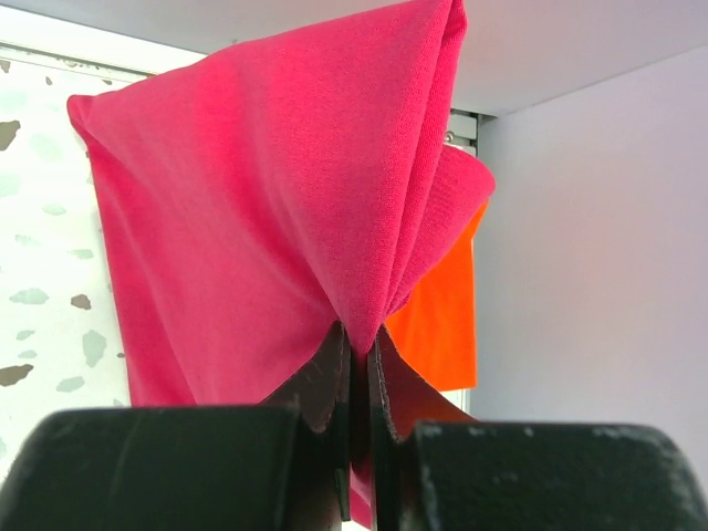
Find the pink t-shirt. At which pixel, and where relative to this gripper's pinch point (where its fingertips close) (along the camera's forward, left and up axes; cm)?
(254, 199), offset (1.4, 3.9, 4.5)

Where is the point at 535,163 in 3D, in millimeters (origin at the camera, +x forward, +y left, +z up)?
(410, -164, 103)

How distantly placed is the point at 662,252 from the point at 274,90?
30.5 cm

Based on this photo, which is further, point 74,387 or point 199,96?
point 74,387

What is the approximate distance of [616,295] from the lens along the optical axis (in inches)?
13.61

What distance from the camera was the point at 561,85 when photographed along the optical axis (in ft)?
1.20

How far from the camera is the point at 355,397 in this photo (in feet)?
0.31

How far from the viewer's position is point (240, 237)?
169mm

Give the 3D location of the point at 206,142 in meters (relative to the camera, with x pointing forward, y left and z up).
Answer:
(0.175, 0.063, 0.053)

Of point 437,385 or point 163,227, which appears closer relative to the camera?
point 163,227

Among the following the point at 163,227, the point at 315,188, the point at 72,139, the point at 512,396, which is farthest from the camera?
the point at 512,396

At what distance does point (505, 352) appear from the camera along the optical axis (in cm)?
43.8

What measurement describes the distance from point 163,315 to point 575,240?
329 mm

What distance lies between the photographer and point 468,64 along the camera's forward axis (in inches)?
12.85

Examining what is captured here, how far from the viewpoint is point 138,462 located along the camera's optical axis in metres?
0.03

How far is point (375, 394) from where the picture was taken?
0.08 metres

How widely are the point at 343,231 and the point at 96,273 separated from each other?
0.680 feet

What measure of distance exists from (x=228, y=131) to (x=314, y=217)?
0.216ft
